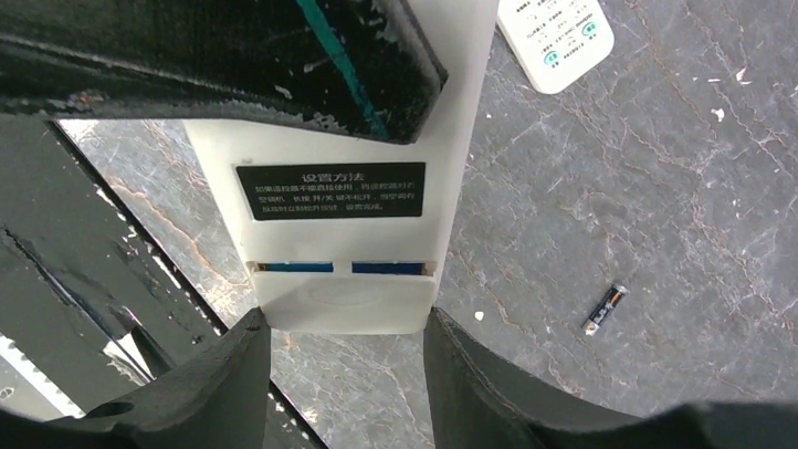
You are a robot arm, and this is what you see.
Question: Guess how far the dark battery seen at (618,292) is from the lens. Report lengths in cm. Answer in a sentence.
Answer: I'd say 33.6 cm.

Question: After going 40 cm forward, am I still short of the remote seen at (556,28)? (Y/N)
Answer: N

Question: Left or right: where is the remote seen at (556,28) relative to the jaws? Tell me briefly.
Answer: Right, that's it.

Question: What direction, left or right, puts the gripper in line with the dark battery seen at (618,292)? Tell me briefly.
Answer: My answer: right.

